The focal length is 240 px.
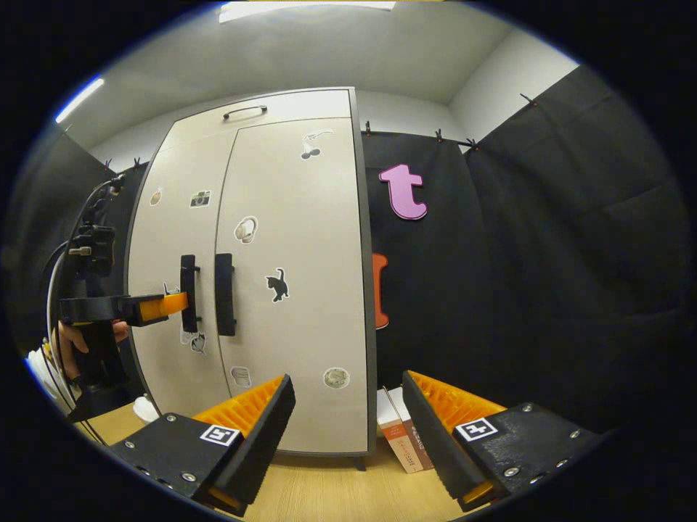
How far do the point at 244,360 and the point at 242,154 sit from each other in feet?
1.470

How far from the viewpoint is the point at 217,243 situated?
36.2 centimetres

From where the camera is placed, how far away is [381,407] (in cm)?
43.8

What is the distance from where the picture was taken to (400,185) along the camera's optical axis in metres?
0.880

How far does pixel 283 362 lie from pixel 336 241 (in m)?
0.241

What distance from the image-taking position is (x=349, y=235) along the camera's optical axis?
14.56 inches

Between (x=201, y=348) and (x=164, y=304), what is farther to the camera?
(x=201, y=348)

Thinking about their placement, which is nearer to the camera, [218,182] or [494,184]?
[218,182]

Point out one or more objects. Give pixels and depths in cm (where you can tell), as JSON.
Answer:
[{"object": "cabinet", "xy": [291, 290], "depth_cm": 35.4}, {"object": "wooden floor", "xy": [327, 493]}]

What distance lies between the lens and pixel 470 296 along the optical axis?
800 millimetres

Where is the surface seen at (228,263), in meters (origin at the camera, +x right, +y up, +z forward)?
(-0.183, -0.004, 0.320)

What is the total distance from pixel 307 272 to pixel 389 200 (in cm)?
63.7

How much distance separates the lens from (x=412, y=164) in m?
0.903

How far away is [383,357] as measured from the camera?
79.8cm

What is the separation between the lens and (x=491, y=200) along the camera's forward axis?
0.810 metres

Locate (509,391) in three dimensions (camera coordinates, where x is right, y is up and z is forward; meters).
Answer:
(0.636, -0.570, 0.600)

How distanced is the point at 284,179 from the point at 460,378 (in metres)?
0.971

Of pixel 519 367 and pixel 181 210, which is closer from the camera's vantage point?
pixel 181 210
